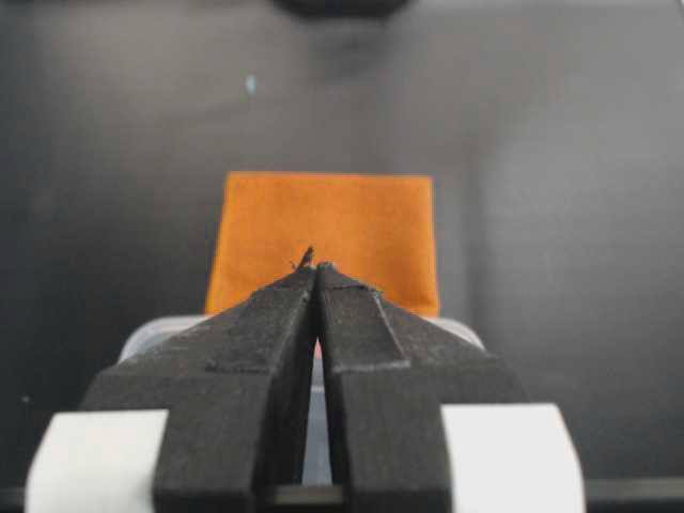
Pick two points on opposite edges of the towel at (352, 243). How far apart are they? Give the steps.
Real size ≈ 16.4 cm
Opposite edges: (217, 242), (435, 245)
Apparent size = √((435 - 217)² + (245 - 242)²) = 218 px
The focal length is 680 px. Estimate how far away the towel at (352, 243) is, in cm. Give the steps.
Depth = focal length × real size / apparent size = 680 × 16.4 / 218 = 51.2 cm
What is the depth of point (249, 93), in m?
0.603
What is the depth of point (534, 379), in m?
0.449
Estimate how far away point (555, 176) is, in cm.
53.8
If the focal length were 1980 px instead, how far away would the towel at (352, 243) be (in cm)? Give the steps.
Depth = focal length × real size / apparent size = 1980 × 16.4 / 218 = 149.0 cm
